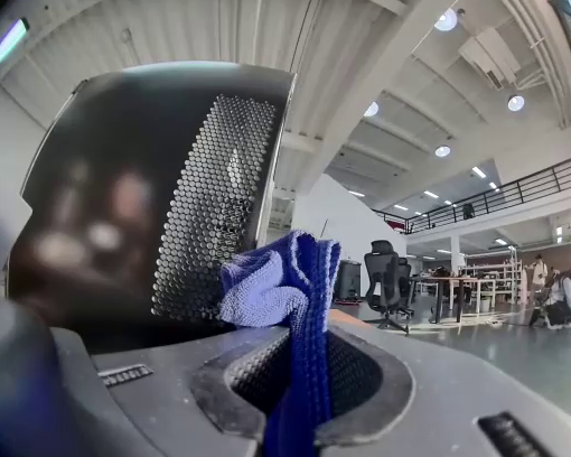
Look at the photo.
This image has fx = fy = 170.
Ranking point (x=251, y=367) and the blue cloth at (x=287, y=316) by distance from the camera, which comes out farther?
That's the blue cloth at (x=287, y=316).
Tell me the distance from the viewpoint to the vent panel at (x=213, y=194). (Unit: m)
Its depth is about 0.121 meters.
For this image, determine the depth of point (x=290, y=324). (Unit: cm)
I'd say 8.8 centimeters.
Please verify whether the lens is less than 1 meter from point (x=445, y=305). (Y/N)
N
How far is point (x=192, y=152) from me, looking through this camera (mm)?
Roughly 124 millimeters from the viewpoint.
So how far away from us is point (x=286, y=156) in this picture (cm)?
That's 288.4 centimeters.
